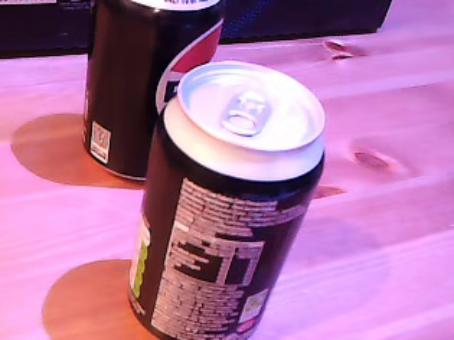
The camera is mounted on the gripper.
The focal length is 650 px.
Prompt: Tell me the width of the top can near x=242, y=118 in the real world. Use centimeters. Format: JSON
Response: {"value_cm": 4.9}

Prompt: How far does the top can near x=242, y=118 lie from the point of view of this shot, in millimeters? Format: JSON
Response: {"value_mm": 201}

